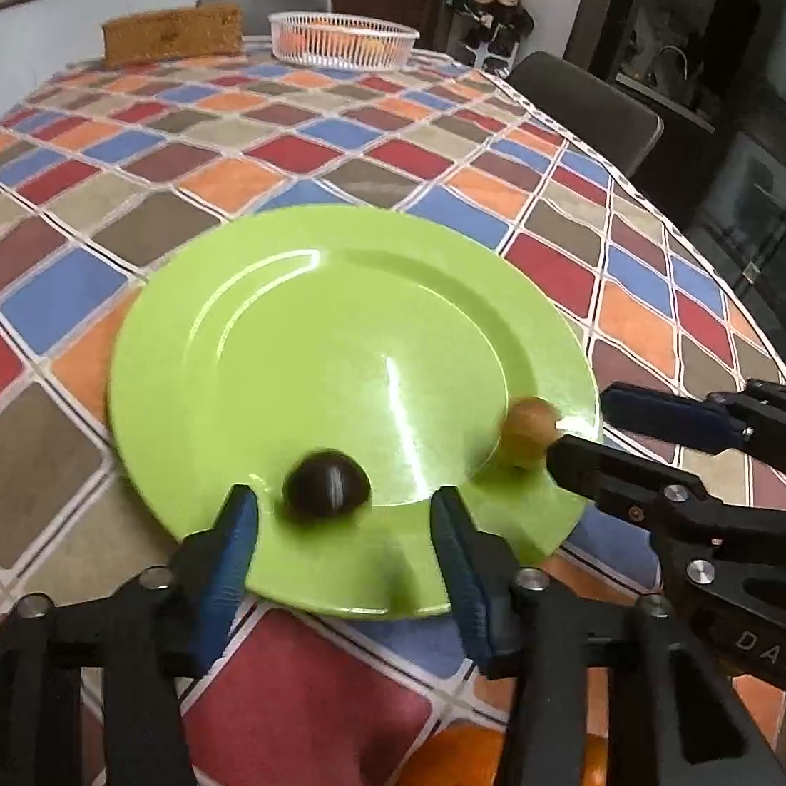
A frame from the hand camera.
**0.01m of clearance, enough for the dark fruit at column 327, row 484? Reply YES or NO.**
NO

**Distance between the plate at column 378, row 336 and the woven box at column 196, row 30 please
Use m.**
0.725m

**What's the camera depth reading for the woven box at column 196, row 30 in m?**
0.539m

